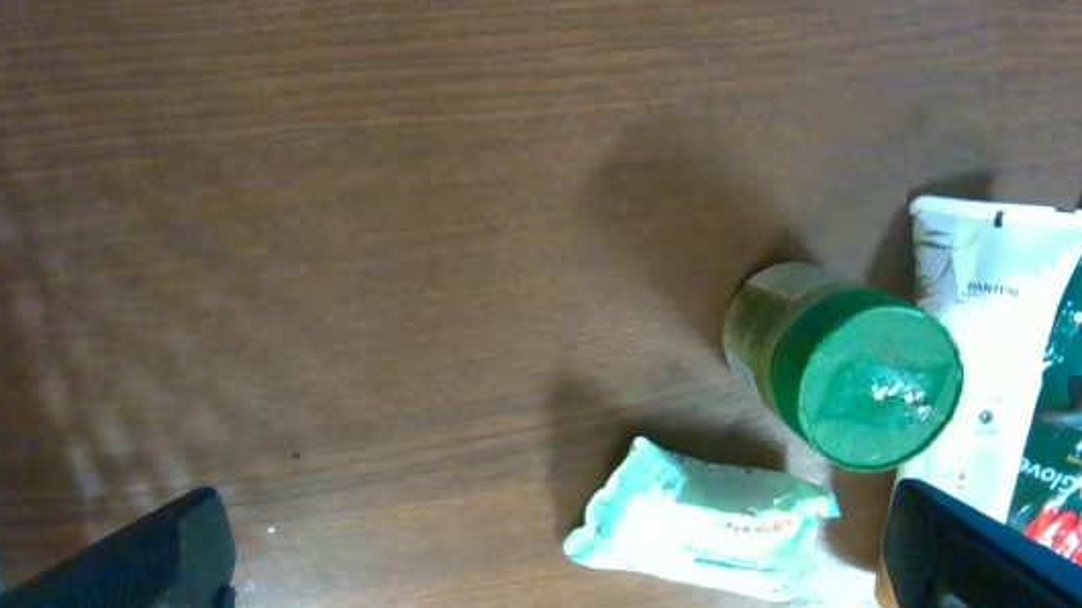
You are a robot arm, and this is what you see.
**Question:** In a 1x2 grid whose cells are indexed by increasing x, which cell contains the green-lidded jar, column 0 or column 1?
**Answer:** column 1

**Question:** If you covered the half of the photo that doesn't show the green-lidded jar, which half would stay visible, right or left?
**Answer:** right

